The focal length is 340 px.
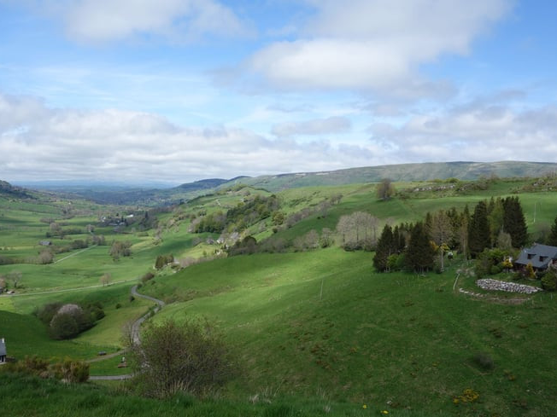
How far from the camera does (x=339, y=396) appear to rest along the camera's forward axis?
3364 cm

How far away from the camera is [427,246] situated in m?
63.8

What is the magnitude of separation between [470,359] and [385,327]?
12.9 m

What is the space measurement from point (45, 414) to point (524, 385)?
1355 inches

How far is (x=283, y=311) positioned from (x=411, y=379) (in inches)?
1440

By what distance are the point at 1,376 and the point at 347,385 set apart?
101 ft

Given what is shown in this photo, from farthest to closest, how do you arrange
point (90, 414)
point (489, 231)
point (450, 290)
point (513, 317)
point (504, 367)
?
point (489, 231) > point (450, 290) > point (513, 317) > point (504, 367) > point (90, 414)

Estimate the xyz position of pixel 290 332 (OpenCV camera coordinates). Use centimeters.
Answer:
(193, 1949, 5387)

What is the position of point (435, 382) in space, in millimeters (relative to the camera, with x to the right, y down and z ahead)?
(14552, 16210, 31906)

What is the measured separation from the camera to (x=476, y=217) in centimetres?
7229

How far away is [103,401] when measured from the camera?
10.5 metres

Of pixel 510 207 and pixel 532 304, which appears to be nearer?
pixel 532 304

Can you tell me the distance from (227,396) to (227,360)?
101ft

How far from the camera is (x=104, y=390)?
13.4m

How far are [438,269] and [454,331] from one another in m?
25.5

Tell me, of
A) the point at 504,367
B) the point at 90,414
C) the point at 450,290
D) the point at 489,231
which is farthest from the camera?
the point at 489,231

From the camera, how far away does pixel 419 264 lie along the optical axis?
6460 cm

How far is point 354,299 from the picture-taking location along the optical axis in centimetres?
5960

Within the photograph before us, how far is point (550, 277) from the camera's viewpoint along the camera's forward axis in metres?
43.7

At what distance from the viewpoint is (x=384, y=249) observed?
73.8 metres

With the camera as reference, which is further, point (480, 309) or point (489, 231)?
point (489, 231)

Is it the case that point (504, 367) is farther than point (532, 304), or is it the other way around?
point (532, 304)

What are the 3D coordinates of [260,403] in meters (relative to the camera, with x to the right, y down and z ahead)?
(-0.61, 6.83, 11.96)
